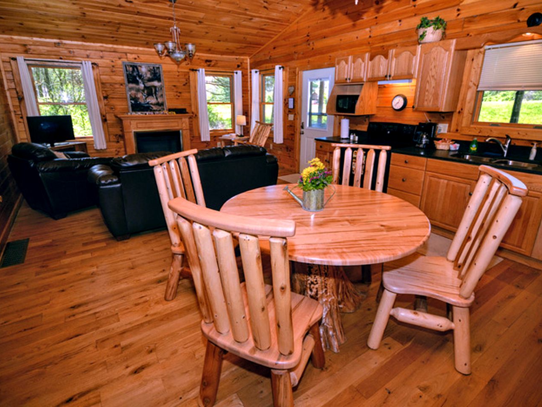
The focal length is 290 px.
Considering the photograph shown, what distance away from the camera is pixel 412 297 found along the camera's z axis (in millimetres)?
2167

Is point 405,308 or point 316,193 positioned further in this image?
point 405,308

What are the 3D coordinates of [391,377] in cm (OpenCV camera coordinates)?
(63, 91, 152)

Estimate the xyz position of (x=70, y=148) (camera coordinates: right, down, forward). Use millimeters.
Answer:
(-3894, -1065, 5753)

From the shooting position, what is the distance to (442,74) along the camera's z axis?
3.18 metres

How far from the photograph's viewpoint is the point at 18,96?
5.33m

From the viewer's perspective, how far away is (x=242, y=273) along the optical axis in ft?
8.07

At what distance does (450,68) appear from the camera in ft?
10.3

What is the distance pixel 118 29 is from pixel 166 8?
118 centimetres

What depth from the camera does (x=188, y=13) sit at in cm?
504

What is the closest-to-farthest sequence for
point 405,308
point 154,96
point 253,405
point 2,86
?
point 253,405
point 405,308
point 2,86
point 154,96

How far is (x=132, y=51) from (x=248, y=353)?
22.4ft

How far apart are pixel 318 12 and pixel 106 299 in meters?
5.37

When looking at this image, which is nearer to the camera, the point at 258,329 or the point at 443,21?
the point at 258,329

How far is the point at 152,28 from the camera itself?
537 cm

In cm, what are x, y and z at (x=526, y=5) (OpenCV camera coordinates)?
(245, -189, 276)

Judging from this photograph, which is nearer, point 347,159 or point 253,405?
point 253,405

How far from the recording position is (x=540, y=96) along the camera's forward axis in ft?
9.12

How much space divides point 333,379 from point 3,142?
5.26m

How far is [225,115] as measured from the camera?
7.59 m

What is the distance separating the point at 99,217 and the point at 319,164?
320 cm

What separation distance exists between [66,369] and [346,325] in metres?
1.62

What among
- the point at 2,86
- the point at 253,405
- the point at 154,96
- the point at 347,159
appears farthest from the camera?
the point at 154,96
